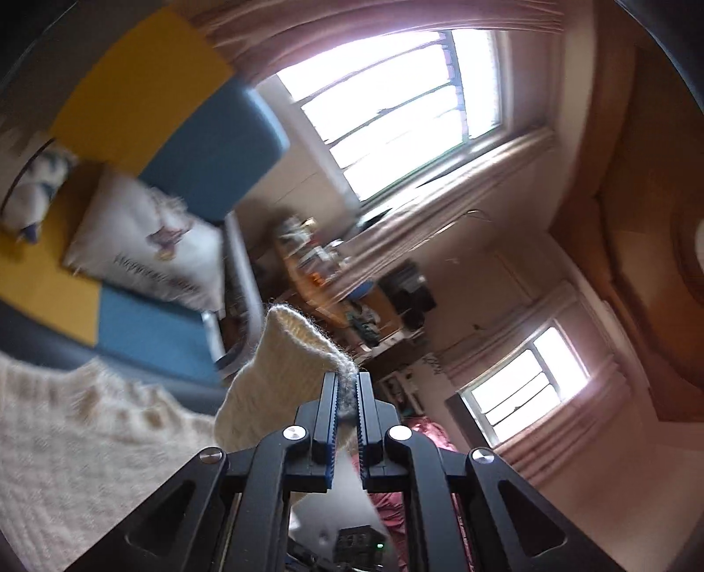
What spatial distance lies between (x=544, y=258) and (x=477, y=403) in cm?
186.9

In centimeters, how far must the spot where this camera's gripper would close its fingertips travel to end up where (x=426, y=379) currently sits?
280.1

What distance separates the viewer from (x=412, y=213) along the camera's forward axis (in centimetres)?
153.1

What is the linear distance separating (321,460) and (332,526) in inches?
19.34

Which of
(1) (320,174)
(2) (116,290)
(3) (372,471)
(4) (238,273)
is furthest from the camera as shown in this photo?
(1) (320,174)

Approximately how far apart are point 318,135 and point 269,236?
59.4 centimetres

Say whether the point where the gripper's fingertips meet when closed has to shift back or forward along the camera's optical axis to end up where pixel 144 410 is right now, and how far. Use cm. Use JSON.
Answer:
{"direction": "forward", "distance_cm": 11.1}

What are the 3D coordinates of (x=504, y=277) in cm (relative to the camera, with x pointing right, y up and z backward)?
(179.6, 33.9, -269.3)

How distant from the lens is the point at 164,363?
0.519 meters

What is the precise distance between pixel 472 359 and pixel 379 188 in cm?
200.2

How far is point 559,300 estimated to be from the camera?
234.8 cm

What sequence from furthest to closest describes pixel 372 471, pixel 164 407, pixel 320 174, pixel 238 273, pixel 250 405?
1. pixel 320 174
2. pixel 238 273
3. pixel 164 407
4. pixel 250 405
5. pixel 372 471

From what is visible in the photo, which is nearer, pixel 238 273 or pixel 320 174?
pixel 238 273

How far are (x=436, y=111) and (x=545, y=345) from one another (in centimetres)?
263.7

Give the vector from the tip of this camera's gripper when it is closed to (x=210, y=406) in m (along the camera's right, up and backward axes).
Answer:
(-0.216, -0.123, -0.238)

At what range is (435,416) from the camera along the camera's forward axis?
8.387 feet

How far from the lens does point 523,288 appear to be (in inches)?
100.94

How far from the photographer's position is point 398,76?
97.5 centimetres

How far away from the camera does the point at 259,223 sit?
1.283 metres

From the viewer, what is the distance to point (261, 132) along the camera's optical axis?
2.360ft

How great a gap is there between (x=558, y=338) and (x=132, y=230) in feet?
11.590

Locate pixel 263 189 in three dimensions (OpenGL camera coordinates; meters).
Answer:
(-0.394, 0.557, -1.153)

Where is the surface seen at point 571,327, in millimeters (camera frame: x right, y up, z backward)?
(2564, -227, -2283)

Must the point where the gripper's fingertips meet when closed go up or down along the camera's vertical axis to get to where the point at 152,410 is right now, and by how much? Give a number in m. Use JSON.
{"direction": "down", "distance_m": 0.091}

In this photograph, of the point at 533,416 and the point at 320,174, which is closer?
the point at 320,174

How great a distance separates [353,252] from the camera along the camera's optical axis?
1618mm

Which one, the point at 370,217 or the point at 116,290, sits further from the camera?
the point at 370,217
